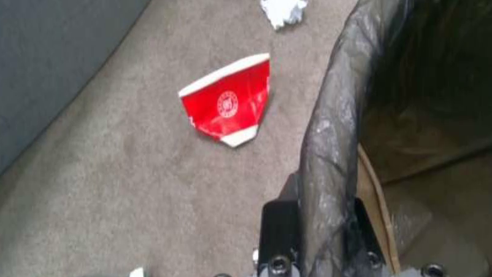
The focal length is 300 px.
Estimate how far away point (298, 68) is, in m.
0.617
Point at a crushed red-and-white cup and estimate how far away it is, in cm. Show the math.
Pixel: (224, 104)
Edges: (191, 124), (268, 88)
Size in the image = sqrt((268 - 191)^2 + (124 - 88)^2) = 85 px
Actual size ≈ 14.6 cm
Distance = focal length * actual size / size in the image = 300 * 14.6 / 85 = 51.5 cm
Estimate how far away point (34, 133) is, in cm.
52.5
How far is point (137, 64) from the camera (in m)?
0.625
